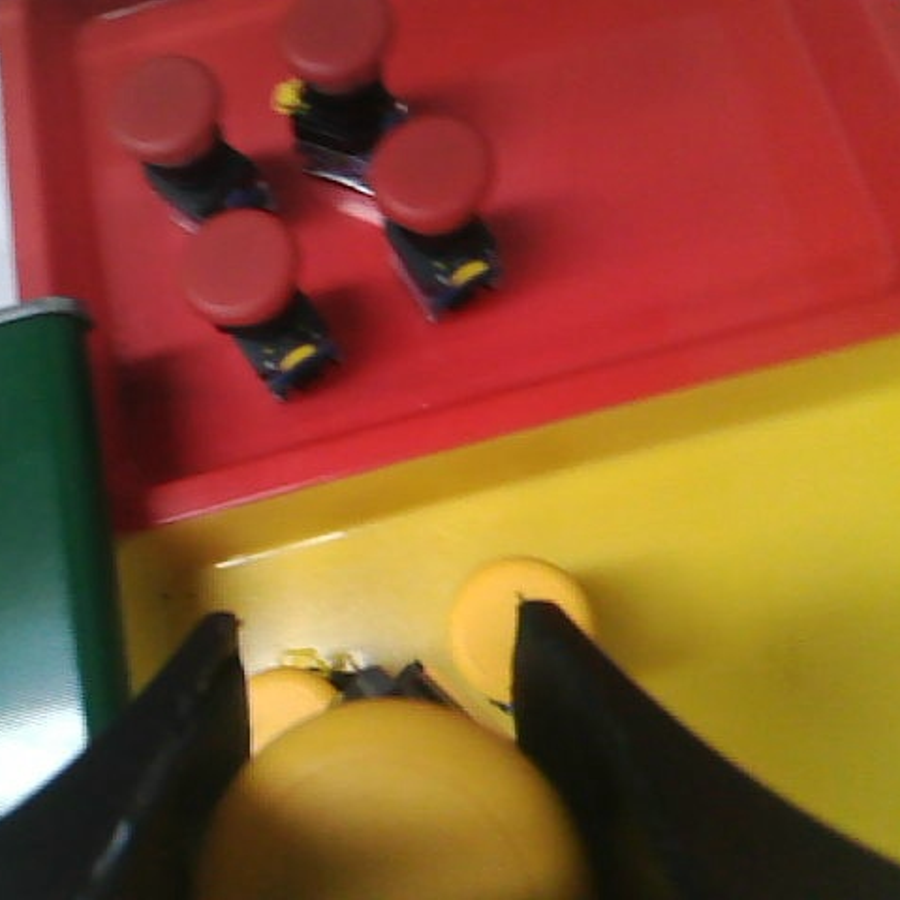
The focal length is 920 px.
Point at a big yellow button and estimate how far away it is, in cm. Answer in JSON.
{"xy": [386, 808], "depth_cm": 8.1}
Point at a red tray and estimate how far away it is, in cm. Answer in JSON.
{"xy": [679, 243], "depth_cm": 34.5}
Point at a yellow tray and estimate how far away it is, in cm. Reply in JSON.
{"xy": [791, 619], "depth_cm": 30.3}
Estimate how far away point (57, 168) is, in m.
0.362
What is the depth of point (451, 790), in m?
0.082
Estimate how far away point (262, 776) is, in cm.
8.6
